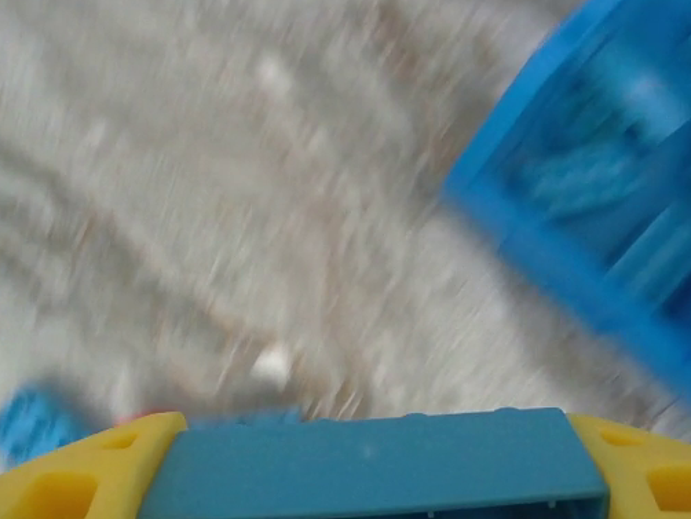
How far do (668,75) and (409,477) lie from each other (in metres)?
0.358

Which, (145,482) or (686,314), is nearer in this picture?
(145,482)

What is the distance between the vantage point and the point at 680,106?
0.295 metres

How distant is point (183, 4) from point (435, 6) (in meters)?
0.168

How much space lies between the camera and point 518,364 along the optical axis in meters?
0.297

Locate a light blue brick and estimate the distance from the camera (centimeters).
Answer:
(369, 468), 7.7 centimeters

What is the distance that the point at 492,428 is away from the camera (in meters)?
0.082

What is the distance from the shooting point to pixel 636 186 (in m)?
0.296

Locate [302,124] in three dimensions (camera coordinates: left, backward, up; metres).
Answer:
(0.027, -0.332, 0.084)

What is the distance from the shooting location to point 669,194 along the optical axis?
12.35 inches

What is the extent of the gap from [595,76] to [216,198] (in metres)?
0.236

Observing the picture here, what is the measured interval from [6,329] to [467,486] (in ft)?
1.018

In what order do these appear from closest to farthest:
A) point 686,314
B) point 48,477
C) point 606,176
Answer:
point 48,477
point 686,314
point 606,176

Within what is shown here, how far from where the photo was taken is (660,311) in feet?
0.920

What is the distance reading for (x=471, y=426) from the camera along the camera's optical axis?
0.083m

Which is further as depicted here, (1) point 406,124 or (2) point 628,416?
(1) point 406,124

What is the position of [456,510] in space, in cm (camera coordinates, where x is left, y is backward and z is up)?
(-1.6, -7.7, -3.6)

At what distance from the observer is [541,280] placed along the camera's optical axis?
0.278 metres
